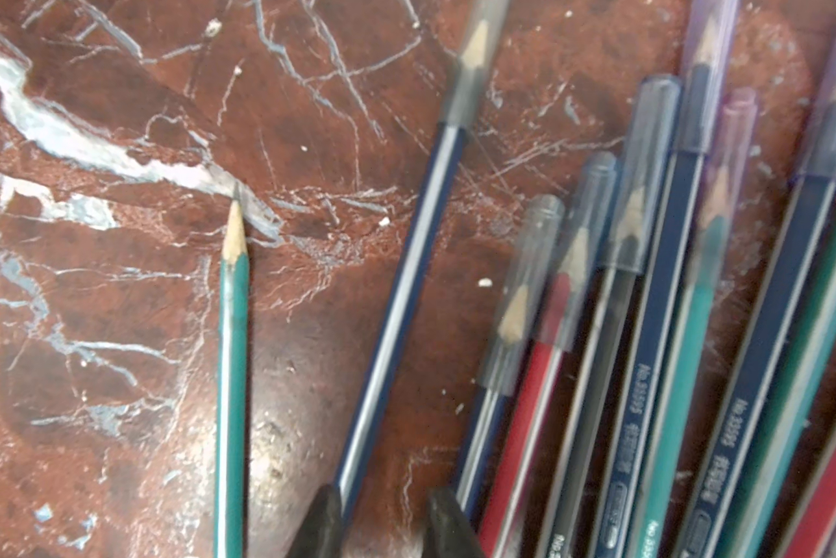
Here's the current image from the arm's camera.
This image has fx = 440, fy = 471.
Question: What left-right and up-down translation of the end effector aligns it with the green pencil near (812, 329), leaving depth alone?
Answer: Move 10.5 centimetres right and 2.5 centimetres up.

Question: Horizontal alignment with the teal pencil near (232, 321) requires moving which way, left or right?
Answer: Left!

Question: Along the tool's pointing axis, how far past the tip is the green pencil near (812, 329)?
Answer: Around 2.6 centimetres forward.

Question: on the wrist cam picture how far up or down is the teal pencil near (232, 321) from where the fingers aim
Answer: 2.3 centimetres up in the tool frame.

